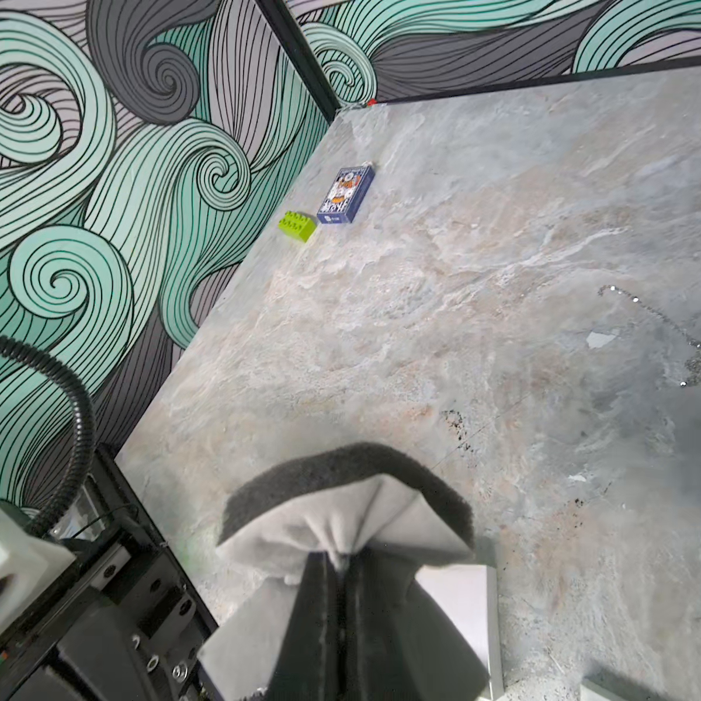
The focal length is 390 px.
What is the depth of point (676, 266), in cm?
33.6
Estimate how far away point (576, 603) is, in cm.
27.0
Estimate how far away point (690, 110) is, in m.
0.40
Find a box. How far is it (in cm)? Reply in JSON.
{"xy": [352, 183], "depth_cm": 60.4}
